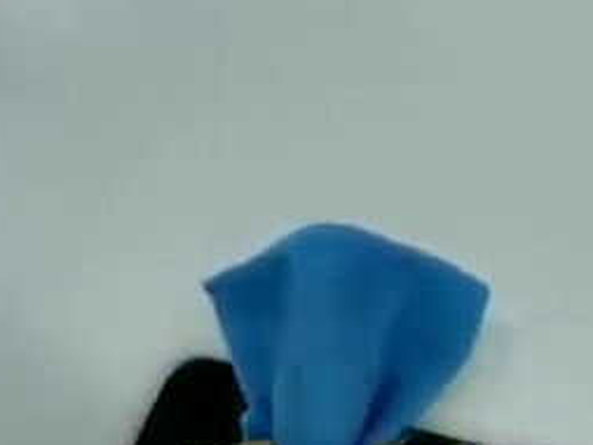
Let me know the depth of the soft blue cleaning cloth at (350, 326). In mm, please.

Approx. 106 millimeters

For a two-finger grasp, how wide is the soft blue cleaning cloth at (350, 326)? In mm, please.

Approx. 57 millimeters

